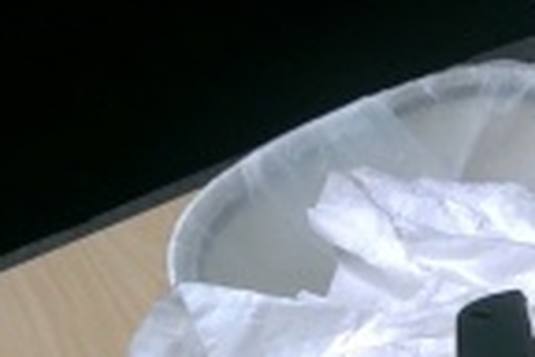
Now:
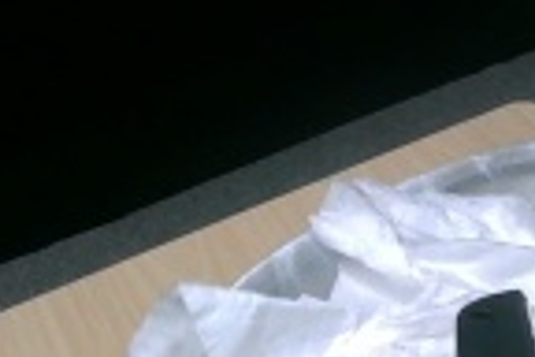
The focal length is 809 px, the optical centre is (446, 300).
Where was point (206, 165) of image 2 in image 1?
[170, 167]
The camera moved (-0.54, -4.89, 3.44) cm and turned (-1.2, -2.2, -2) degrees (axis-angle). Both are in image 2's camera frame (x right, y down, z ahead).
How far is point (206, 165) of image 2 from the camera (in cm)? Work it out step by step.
Same point in image 1: (170, 167)
Lens distortion: small
Without the rotation = (170, 167) rotated by (1.2, 2.2, 2) degrees = (208, 142)
Parallax in y = 142 - 165 = -23 px
Pixels from centre = 142 - 300 = -158 px
Depth = (focal length * move down - pixels from centre * move ahead) / parallax = (809 * (-4.89) - (-158) * 3.44) / (-23) = (-3956.01 - (-543.52)) / (-23) = -3412.49 / (-23) = 148.4 cm
